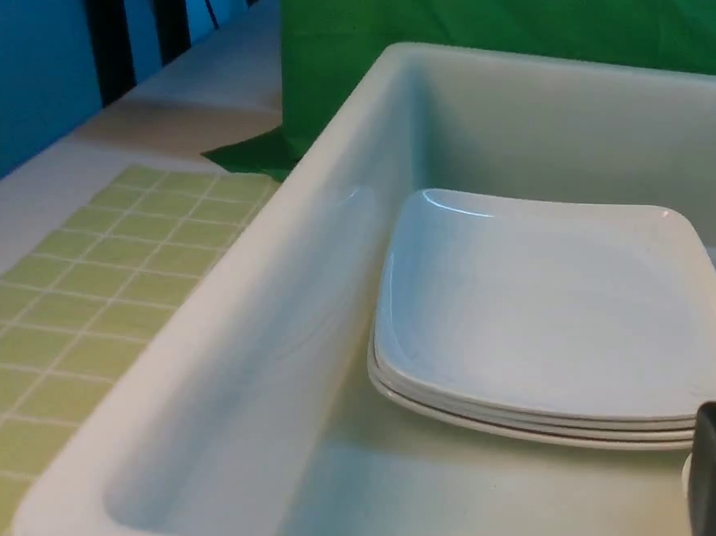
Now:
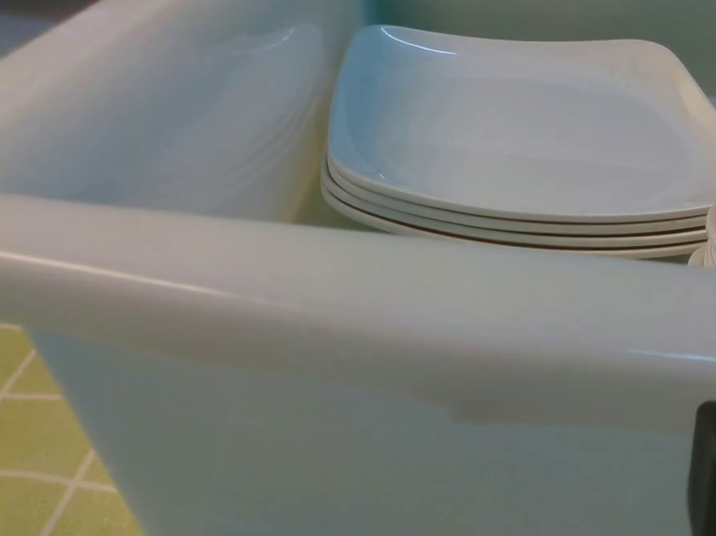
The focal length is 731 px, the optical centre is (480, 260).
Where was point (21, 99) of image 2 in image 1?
[151, 413]
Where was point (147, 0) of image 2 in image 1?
[240, 277]
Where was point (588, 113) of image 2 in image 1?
[610, 281]
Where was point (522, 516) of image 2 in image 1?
out of view
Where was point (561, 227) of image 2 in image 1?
[575, 424]
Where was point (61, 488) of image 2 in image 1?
out of view
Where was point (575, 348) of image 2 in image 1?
out of view
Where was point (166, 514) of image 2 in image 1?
out of view
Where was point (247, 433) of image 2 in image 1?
out of view
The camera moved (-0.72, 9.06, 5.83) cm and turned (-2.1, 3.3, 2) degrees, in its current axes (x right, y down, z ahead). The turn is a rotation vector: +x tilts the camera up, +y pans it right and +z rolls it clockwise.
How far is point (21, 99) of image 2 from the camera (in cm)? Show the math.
In image 1: (151, 413)
Lens distortion: small
Corrected for the turn = (151, 413) rotated by (2.1, -3.3, -2) degrees = (107, 401)
Parallax in y = 401 - 99 = 302 px
Pixels from centre = 401 - 260 = 141 px
Depth = (focal length * move down - pixels from centre * move ahead) / parallax = (731 * 9.06 - 141 * 5.83) / 302 = (6622.86 - 822.03) / 302 = 5800.83 / 302 = 19.2 cm
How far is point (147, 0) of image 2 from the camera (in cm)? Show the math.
In image 1: (240, 277)
Lens distortion: small
Corrected for the turn = (240, 277) rotated by (2.1, -3.3, -2) degrees = (193, 260)
Parallax in y = 260 - 0 = 260 px
Pixels from centre = 260 - 260 = 0 px
Depth = (focal length * move down - pixels from centre * move ahead) / parallax = (731 * 9.06 - 0 * 5.83) / 260 = (6622.86 - 0) / 260 = 6622.86 / 260 = 25.5 cm
